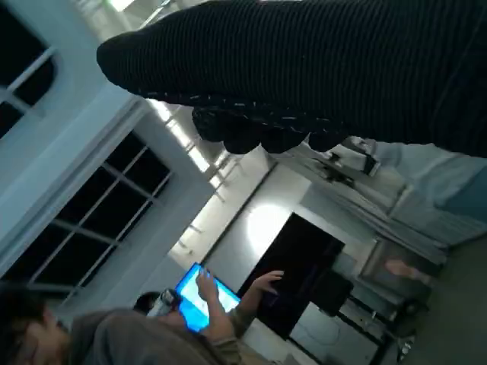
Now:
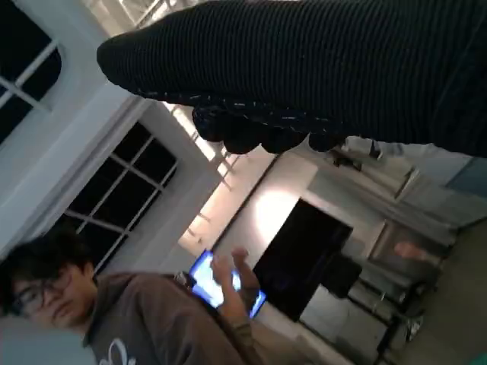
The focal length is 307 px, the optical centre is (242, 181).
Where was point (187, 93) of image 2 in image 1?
on the gripper
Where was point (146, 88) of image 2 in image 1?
on the gripper
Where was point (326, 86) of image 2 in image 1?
on the gripper
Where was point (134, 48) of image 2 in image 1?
on the gripper
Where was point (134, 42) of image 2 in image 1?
on the gripper
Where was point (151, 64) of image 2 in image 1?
on the gripper
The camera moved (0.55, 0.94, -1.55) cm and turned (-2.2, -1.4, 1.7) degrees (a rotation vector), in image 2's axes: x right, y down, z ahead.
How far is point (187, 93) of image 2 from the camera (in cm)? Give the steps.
Match in image 1: it moves with the camera, so can't triangulate
Estimated depth: about 7.4 cm
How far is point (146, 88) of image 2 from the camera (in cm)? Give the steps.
Match in image 1: it moves with the camera, so can't triangulate
Estimated depth: about 7.8 cm
